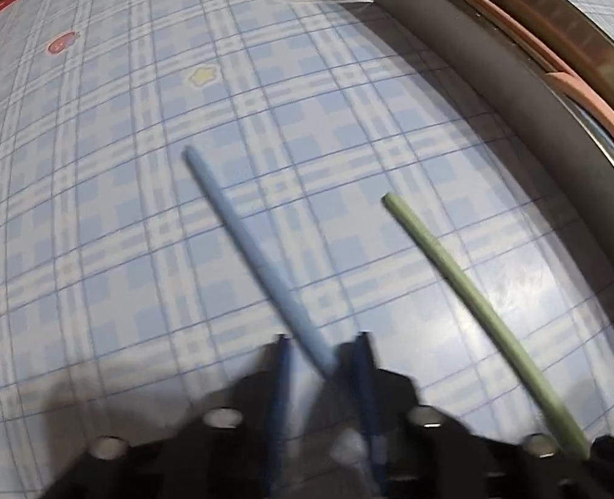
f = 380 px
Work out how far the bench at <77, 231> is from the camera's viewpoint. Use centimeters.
15.1 centimeters.
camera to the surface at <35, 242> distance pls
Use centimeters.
15.0 centimeters.
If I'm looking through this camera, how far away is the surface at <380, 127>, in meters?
0.162 meters.
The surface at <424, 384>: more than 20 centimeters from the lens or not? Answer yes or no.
No.
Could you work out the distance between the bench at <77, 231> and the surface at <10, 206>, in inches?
2.4 inches.
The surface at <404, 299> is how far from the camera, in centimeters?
13.5 centimeters.
